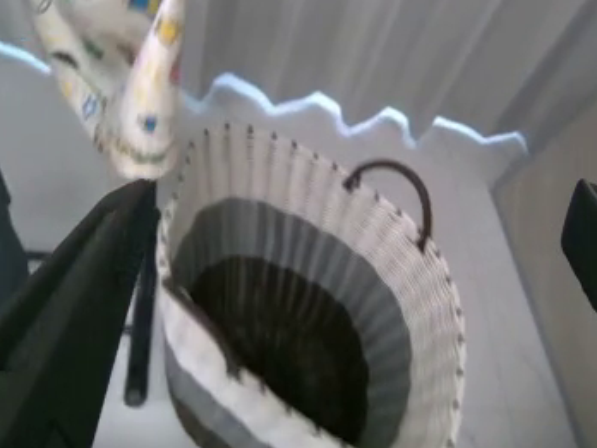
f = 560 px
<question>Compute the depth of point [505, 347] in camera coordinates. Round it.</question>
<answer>I'd say 125 centimetres.</answer>
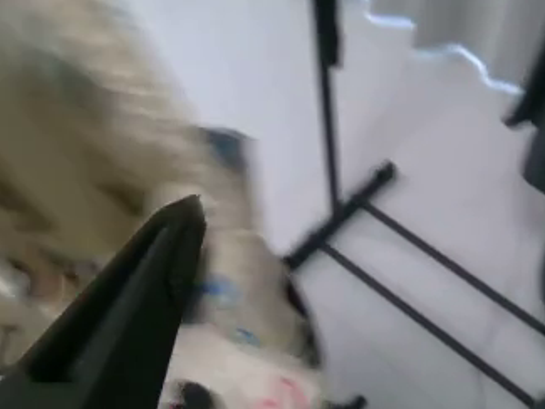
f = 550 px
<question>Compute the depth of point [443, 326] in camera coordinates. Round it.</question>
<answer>I'd say 105 centimetres.</answer>
